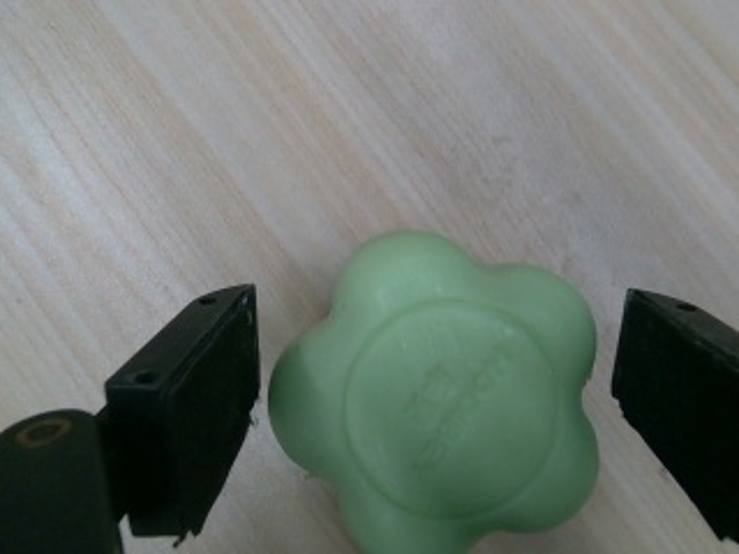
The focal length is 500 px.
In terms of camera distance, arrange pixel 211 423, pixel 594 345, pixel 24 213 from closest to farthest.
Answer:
pixel 211 423, pixel 594 345, pixel 24 213

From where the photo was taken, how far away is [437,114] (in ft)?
0.411

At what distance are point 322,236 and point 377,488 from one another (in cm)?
6.1

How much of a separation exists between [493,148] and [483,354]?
60mm

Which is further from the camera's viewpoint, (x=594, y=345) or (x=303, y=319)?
(x=303, y=319)

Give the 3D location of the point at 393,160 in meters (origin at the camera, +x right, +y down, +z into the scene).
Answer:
(0.006, -0.029, 0.125)

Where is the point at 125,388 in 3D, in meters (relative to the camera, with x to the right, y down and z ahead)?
(-0.029, 0.013, 0.061)

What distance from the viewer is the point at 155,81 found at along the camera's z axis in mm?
123

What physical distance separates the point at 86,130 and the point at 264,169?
0.044 metres

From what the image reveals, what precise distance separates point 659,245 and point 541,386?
6.4cm

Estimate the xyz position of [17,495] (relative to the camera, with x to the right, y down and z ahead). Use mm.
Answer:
(-35, 22, 51)

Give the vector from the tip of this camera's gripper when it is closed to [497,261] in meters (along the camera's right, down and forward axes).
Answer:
(0.020, -0.010, 0.014)

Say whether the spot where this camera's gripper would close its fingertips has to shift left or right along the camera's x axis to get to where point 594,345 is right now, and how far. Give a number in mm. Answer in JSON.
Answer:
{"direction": "right", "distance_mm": 31}

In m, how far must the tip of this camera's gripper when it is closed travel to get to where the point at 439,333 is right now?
0.023

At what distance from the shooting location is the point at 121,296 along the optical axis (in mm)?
123

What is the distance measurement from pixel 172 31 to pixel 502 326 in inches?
4.14

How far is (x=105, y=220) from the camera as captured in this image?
4.85 inches

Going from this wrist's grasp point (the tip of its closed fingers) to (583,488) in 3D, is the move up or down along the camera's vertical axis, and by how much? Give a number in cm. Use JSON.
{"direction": "down", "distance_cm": 3.3}

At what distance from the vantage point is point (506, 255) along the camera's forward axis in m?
0.126

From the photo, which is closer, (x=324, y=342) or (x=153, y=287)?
(x=324, y=342)

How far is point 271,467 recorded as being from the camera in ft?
0.408

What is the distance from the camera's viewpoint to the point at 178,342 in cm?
7.2

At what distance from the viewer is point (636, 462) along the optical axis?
0.418 ft

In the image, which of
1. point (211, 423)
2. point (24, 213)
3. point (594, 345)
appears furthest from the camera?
point (24, 213)

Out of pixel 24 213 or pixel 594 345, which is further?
pixel 24 213

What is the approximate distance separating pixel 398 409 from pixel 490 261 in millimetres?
53

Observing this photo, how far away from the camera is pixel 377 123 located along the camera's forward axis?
125mm
